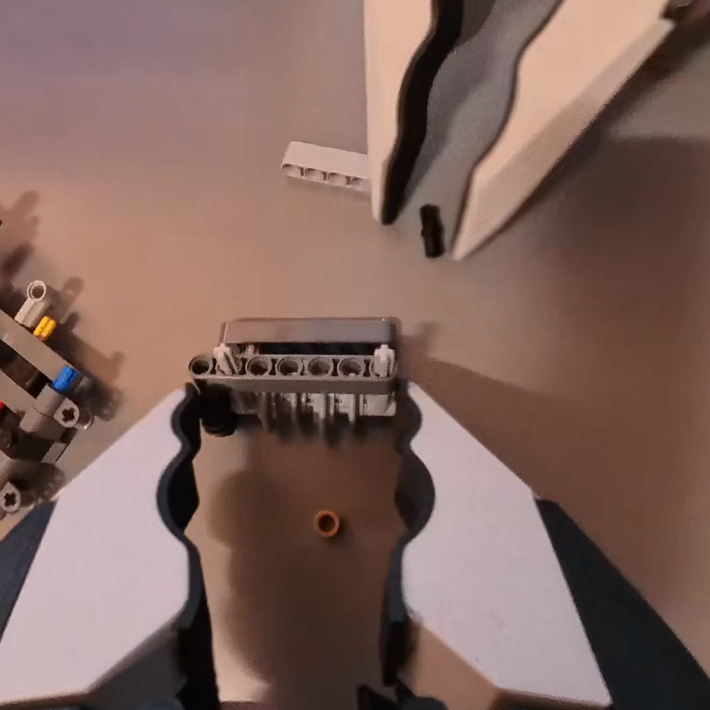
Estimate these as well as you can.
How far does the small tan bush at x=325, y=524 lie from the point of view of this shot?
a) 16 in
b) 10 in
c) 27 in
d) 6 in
d
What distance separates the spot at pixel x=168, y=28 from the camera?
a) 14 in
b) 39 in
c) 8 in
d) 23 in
c
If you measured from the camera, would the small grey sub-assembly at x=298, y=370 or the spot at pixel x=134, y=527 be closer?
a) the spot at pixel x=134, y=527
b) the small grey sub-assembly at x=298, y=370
a
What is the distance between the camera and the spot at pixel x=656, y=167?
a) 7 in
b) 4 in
a
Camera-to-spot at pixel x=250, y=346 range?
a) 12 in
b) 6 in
b
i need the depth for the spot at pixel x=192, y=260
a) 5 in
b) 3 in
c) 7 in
c
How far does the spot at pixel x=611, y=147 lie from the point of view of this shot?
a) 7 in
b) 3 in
a
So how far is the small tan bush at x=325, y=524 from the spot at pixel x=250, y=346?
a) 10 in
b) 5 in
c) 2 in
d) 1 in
c
